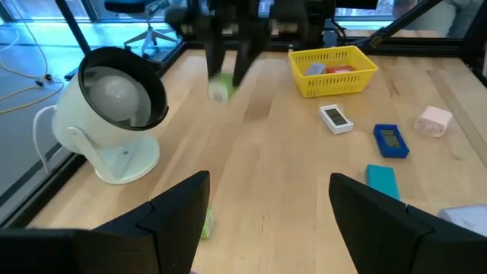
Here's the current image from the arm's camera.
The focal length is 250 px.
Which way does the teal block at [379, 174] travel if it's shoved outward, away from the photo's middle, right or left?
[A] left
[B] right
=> B
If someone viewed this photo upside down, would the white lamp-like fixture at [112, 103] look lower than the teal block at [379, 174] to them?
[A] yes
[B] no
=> A
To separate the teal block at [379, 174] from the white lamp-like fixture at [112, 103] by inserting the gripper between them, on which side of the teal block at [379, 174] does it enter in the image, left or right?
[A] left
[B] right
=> A
